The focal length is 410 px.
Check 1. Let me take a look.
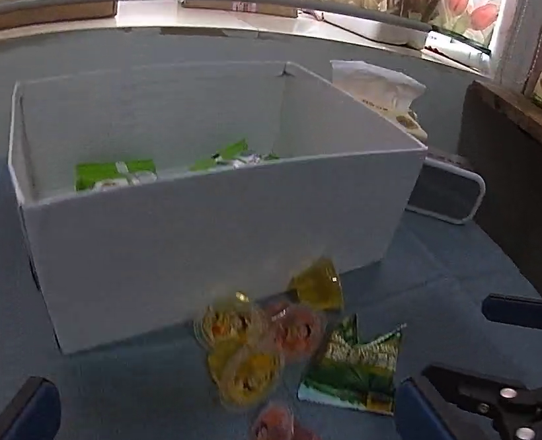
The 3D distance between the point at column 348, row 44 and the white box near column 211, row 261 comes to five hundred three millimetres.
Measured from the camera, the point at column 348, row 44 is six hundred nine millimetres away.
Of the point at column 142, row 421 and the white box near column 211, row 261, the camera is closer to the point at column 142, row 421.
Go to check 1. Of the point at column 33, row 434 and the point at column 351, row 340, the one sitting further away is the point at column 351, row 340.
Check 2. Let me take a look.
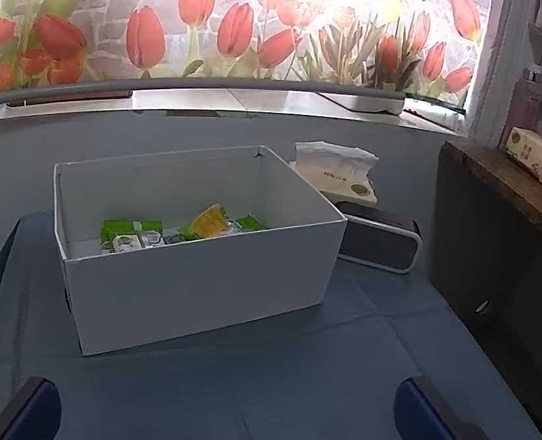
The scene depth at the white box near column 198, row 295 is three hundred eighty-four millimetres.
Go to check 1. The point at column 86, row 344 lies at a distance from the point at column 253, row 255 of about one hundred twenty-seven millimetres.
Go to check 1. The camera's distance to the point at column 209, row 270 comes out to two hundred fifty-five millimetres.
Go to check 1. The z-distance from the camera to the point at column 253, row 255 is two hundred sixty-nine millimetres.
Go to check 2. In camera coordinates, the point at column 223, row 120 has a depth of six hundred ninety-three millimetres.
